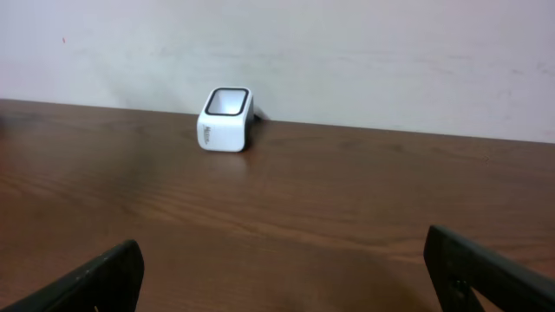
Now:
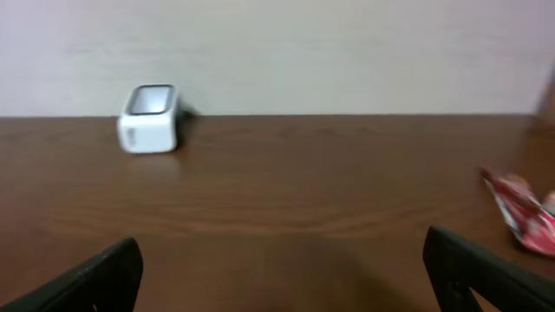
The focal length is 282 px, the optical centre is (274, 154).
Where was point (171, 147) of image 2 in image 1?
[240, 148]
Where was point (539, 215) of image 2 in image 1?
out of view
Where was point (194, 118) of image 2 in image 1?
[263, 122]
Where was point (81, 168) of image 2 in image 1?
[162, 158]
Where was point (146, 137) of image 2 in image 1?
[220, 136]
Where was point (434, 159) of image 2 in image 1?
[522, 192]
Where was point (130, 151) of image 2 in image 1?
[204, 148]
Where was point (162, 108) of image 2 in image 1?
[237, 110]
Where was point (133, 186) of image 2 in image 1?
[204, 181]
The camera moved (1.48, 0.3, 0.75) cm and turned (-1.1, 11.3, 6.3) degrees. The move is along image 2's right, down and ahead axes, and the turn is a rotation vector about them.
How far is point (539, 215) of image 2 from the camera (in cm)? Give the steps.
Same point in image 1: out of view, so can't triangulate
Depth ≈ 29.7 cm
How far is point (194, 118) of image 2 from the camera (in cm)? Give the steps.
Same point in image 1: (263, 122)
Lens distortion: small
Corrected for the turn = (263, 122) rotated by (1.1, -11.3, -6.3) degrees = (202, 120)
Shift in x = 202 - 194 = 8 px, too small to triangulate
Depth ≈ 60.0 cm
